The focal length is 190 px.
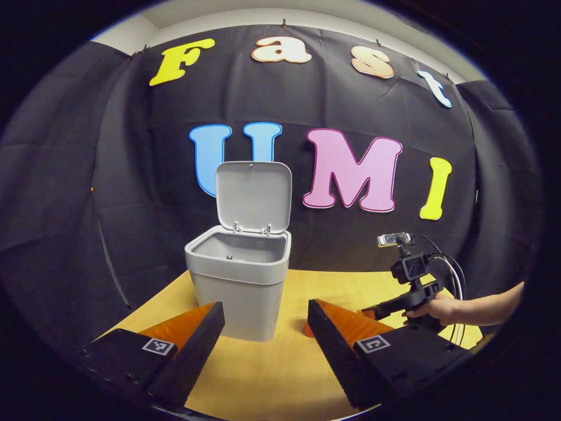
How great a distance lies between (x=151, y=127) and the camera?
1.869ft

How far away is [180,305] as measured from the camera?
0.450 metres

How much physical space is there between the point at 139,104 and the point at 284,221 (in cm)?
85.0

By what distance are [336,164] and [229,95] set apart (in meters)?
0.472

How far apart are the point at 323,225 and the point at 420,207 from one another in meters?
0.440

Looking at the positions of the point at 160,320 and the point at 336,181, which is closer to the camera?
the point at 160,320

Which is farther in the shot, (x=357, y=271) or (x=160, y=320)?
(x=357, y=271)

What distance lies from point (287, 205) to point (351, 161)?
0.316m

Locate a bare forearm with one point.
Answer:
[493,307]

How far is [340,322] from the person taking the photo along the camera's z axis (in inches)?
3.76

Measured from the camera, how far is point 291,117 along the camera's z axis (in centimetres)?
55.7

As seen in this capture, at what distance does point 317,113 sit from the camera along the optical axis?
1.794ft

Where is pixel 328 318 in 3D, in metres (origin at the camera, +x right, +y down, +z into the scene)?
(0.034, 0.081, 0.103)

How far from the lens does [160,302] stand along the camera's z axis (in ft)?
1.453

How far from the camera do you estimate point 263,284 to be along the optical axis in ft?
1.015

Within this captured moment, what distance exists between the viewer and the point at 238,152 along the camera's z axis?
0.607 metres

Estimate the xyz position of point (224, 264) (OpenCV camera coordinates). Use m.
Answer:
(-0.099, 0.109, 0.308)

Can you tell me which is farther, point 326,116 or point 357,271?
point 357,271
